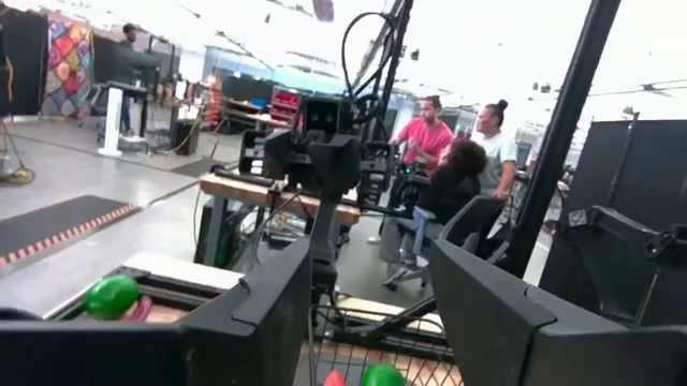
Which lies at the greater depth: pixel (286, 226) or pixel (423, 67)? pixel (423, 67)
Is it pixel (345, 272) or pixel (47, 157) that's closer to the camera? pixel (345, 272)
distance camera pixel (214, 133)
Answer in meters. 5.45
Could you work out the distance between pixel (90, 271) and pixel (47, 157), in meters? 2.92
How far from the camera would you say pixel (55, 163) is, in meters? 3.93
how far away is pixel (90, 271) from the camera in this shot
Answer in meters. 2.13
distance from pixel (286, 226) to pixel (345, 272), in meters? 0.66
